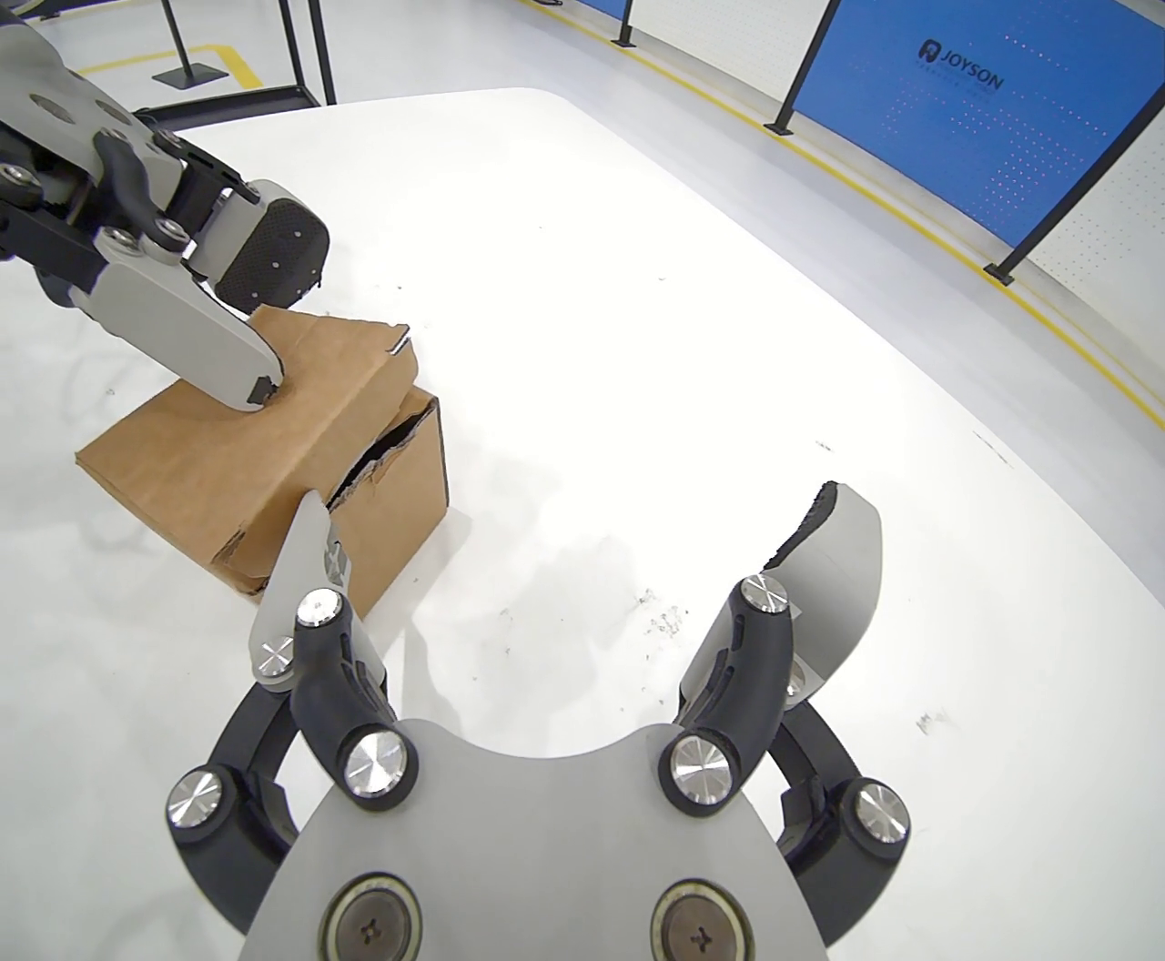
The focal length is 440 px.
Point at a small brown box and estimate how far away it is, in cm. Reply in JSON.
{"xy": [216, 479], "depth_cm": 11.9}
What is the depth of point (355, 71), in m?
1.982
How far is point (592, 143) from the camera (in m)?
0.460
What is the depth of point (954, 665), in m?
0.210
